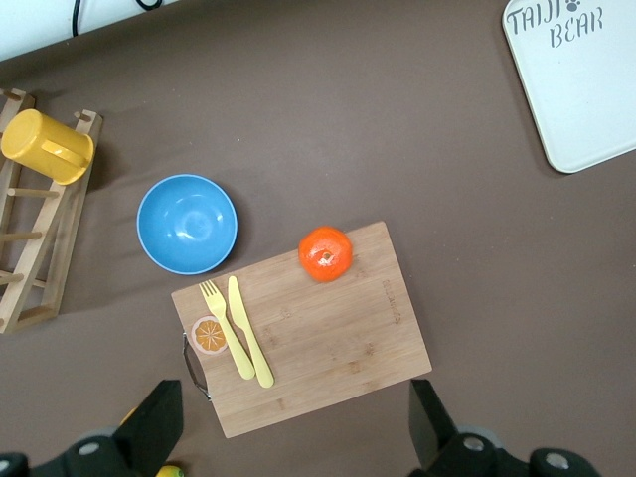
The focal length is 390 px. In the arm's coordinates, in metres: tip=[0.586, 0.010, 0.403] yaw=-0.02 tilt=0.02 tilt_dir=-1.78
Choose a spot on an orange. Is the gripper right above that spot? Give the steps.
Orange: pixel (325, 250)
Spot straight below the gripper: (314, 263)
Error right in the picture ≈ 0.015 m
Error up in the picture ≈ 0.016 m
Picture right, in the arm's axes = (cos(yaw), sin(yaw)) = (cos(-0.02), sin(-0.02)) = (1.000, -0.020)
Picture up, in the arm's axes = (-sin(yaw), cos(yaw)) = (0.020, 1.000)
Move = error right * picture right + error up * picture up = 0.015 * (1.000, -0.020) + 0.016 * (0.020, 1.000) = (0.015, 0.016) m
Goal = tip + move = (0.586, 0.010) + (0.015, 0.016) = (0.601, 0.026) m
Distance to move = sqrt(0.015^2 + 0.016^2) = 0.022 m
Lined up (within 0.02 m)? 0.022 >= 0.02, so no
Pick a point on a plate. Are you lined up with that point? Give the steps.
Plate: pixel (186, 216)
Spot straight below the gripper: (314, 263)
Error right in the picture ≈ -0.182 m
Error up in the picture ≈ 0.063 m
Picture right, in the arm's axes = (cos(yaw), sin(yaw)) = (cos(-0.02), sin(-0.02)) = (1.000, -0.020)
Picture up, in the arm's axes = (-sin(yaw), cos(yaw)) = (0.020, 1.000)
Move = error right * picture right + error up * picture up = -0.182 * (1.000, -0.020) + 0.063 * (0.020, 1.000) = (-0.181, 0.067) m
Goal = tip + move = (0.586, 0.010) + (-0.181, 0.067) = (0.405, 0.077) m
Distance to move = sqrt((-0.181)^2 + 0.067^2) = 0.193 m
Lined up (within 0.02 m)? 0.193 >= 0.02, so no
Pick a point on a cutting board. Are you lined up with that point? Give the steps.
Cutting board: pixel (339, 340)
Spot straight below the gripper: (314, 263)
Error right in the picture ≈ 0.033 m
Error up in the picture ≈ -0.123 m
Picture right, in the arm's axes = (cos(yaw), sin(yaw)) = (cos(-0.02), sin(-0.02)) = (1.000, -0.020)
Picture up, in the arm's axes = (-sin(yaw), cos(yaw)) = (0.020, 1.000)
Move = error right * picture right + error up * picture up = 0.033 * (1.000, -0.020) + (-0.123) * (0.020, 1.000) = (0.031, -0.124) m
Goal = tip + move = (0.586, 0.010) + (0.031, -0.124) = (0.617, -0.114) m
Distance to move = sqrt(0.031^2 + (-0.124)^2) = 0.128 m
Lined up (within 0.02 m)? 0.128 >= 0.02, so no
